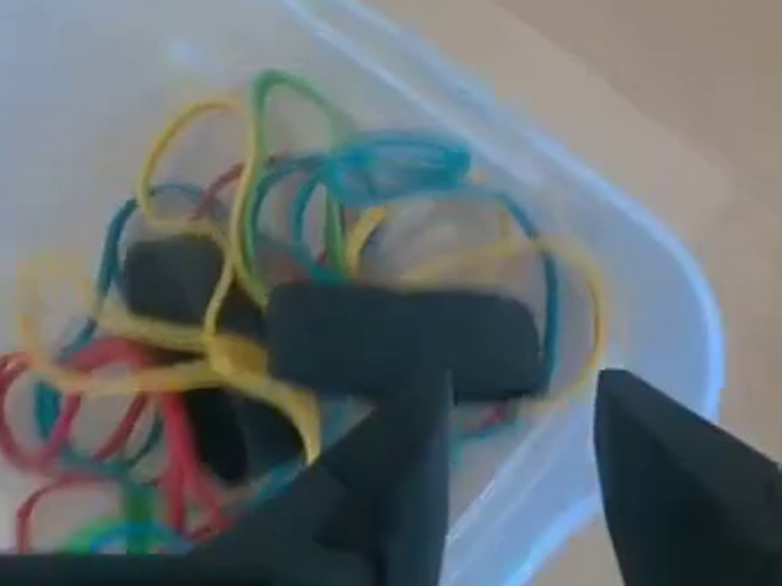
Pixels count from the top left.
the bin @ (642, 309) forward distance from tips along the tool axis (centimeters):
6.9
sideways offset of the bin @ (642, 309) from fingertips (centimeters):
right by 3.4
